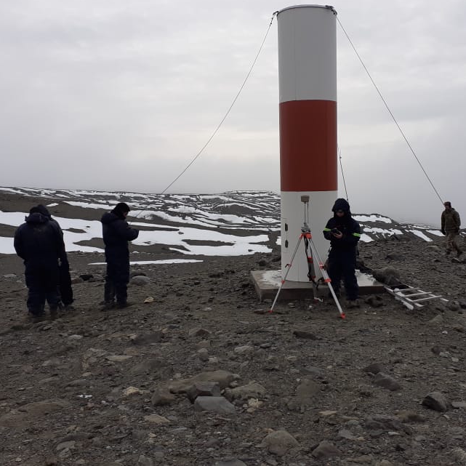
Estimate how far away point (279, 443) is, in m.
4.754
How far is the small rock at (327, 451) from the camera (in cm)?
458.2
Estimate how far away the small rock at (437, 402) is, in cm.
559.8
